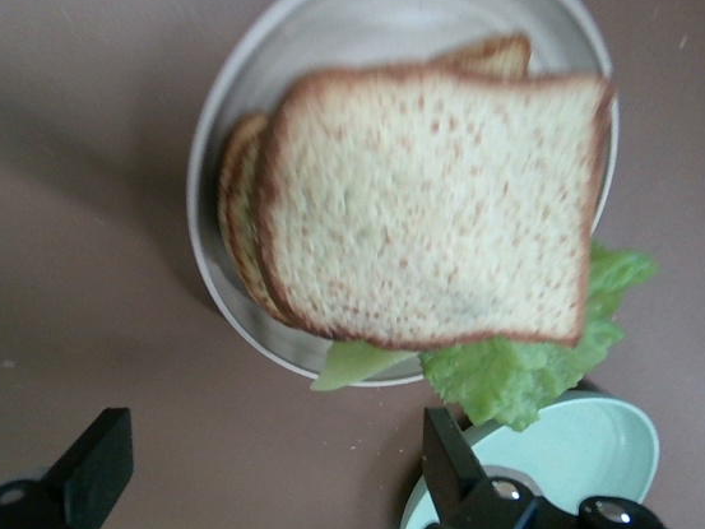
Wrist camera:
Query: Is the brown-crusted top slice's width bigger than 48 mm?
Result: Yes
Query: Could you work out the distance between the lettuce at (523, 367) and the brown-crusted top slice at (434, 214) in millimeters?
Result: 80 mm
